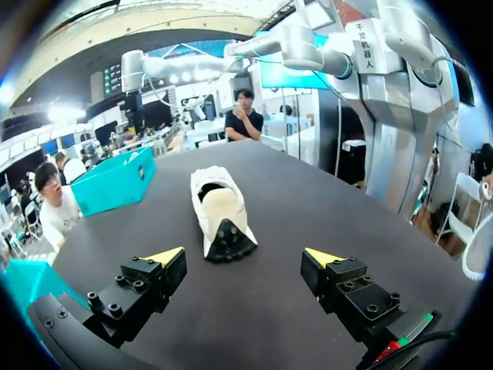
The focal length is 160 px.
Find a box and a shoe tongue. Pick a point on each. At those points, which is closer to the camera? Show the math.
Box: at (119, 181), depth: about 41.4 cm
Shoe tongue: at (221, 204), depth: about 22.1 cm
Depths: 22.1 < 41.4
Closer to the camera: shoe tongue
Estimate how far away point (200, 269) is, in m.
0.240
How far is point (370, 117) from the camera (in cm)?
50.4
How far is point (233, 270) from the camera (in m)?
0.236
